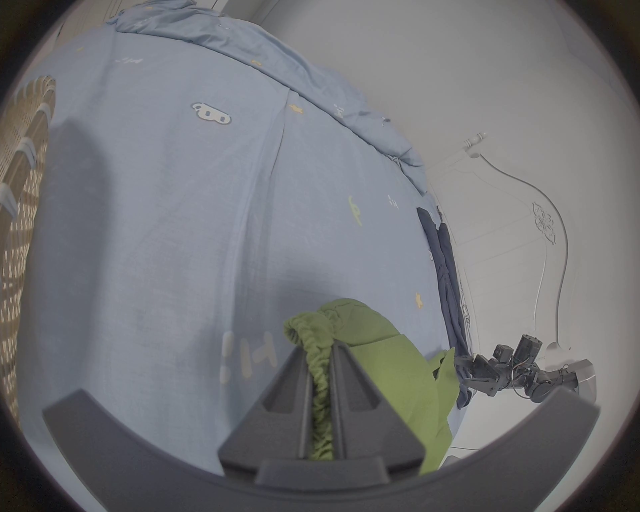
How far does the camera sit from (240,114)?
0.560ft

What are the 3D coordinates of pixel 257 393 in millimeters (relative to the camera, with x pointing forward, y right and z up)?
(93, -42, -93)

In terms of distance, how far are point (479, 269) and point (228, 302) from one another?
1.043 m

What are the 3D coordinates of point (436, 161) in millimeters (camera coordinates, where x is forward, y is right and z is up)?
(983, 823, 667)

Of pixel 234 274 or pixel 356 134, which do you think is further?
pixel 356 134

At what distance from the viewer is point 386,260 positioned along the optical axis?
0.881ft

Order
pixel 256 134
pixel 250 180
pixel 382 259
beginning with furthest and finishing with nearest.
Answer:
1. pixel 382 259
2. pixel 256 134
3. pixel 250 180

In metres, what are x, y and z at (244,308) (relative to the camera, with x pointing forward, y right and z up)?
(0.111, -0.052, -0.036)

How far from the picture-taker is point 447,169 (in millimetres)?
910

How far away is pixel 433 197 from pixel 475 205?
272mm

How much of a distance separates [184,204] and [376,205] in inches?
12.02

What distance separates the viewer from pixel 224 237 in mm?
118

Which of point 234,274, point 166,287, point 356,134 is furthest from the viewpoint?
point 356,134

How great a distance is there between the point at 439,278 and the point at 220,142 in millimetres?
584

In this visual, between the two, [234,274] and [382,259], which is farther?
[382,259]

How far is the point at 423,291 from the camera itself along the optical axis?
1.122 ft

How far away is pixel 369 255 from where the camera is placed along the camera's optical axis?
0.237 meters

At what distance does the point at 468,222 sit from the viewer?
2.524ft

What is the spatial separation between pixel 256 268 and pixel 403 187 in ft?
1.977

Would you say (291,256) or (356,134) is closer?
(291,256)

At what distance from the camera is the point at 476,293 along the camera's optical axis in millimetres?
664

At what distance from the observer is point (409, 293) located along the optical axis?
28.7cm

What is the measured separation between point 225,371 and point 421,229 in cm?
58.4
